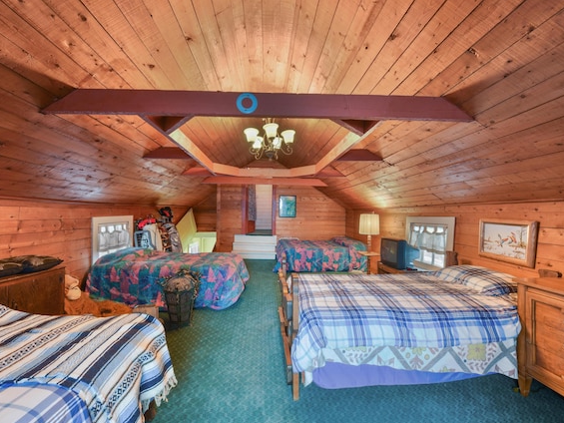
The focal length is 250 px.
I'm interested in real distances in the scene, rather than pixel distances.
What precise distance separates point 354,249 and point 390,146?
9.00 feet

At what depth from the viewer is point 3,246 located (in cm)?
233

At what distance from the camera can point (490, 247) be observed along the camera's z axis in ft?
8.55

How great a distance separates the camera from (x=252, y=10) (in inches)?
66.1

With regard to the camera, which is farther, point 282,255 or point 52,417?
point 282,255

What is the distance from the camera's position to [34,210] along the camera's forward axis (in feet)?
8.63

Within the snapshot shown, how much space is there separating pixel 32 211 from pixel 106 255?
3.55ft

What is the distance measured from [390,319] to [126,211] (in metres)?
4.28

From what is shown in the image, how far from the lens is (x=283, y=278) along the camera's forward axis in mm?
2725

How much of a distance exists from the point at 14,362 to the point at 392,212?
187 inches

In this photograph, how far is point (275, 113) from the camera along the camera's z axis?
62.6 inches

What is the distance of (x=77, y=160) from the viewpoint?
2326mm

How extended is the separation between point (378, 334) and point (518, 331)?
103 cm

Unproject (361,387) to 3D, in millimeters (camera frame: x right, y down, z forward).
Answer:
(613, 1353, 1939)

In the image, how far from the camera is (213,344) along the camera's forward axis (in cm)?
245

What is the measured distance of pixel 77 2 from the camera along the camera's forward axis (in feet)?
3.72

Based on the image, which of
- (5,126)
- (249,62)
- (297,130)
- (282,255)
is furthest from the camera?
(282,255)

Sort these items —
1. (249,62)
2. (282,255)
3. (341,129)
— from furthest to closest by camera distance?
(282,255) > (341,129) > (249,62)

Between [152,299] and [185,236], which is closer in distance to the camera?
[152,299]

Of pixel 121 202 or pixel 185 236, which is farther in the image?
pixel 185 236

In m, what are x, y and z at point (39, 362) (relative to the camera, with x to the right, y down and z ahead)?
(-0.97, 0.60, 1.00)

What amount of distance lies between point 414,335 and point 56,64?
273cm

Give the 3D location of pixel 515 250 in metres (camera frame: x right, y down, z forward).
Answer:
(2.15, 0.36, 2.34)
